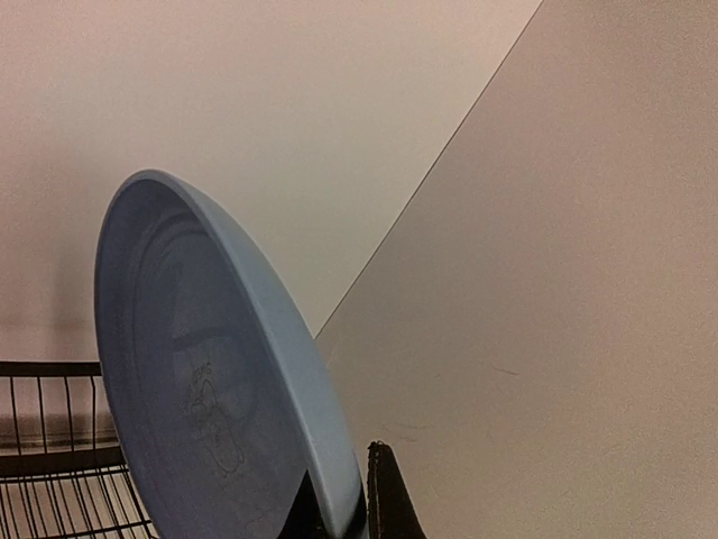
I want to know how far the blue plate at (214, 382) is from the camera.
=> 5.2 in
How far is the spot at (535, 90) from where the picture was taken?
=> 16.3 in
How far into the scene is the spot at (385, 495), counting from the camera?
=> 2.7 in
Roughly how much farther back than the spot at (324, 413) is the spot at (48, 194)?
=> 7.0 in
